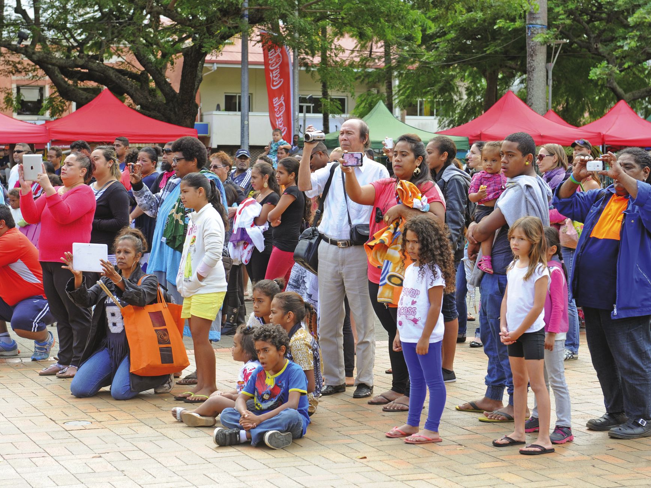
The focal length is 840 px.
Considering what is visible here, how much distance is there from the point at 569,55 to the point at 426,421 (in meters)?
25.1

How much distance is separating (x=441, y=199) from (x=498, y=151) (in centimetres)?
53

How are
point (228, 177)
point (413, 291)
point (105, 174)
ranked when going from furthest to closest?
point (228, 177), point (105, 174), point (413, 291)

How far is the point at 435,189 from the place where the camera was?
609 cm

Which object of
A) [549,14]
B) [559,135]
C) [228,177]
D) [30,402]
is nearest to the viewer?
[30,402]

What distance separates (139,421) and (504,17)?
21.9 meters

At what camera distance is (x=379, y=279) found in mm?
6095

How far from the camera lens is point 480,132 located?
61.2 feet

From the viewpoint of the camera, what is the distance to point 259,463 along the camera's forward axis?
16.2 feet

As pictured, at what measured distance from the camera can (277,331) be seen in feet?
17.8

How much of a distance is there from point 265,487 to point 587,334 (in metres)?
2.67

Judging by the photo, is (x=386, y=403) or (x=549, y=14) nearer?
(x=386, y=403)

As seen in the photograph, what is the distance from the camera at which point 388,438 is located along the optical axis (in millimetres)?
5525

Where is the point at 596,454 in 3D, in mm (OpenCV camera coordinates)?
(1673, 1300, 5189)

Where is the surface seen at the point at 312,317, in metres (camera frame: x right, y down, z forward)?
(-0.10, 0.56, 6.35)

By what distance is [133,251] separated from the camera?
22.1ft

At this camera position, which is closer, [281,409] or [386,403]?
[281,409]

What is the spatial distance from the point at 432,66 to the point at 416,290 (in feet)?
81.1

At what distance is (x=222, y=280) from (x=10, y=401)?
1883 mm

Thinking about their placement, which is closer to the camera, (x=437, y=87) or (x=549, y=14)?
(x=549, y=14)

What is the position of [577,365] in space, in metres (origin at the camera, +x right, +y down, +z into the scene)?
(2.38, 1.15, 7.92)

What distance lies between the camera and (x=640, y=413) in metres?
5.54

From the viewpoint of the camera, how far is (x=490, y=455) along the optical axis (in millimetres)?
5138
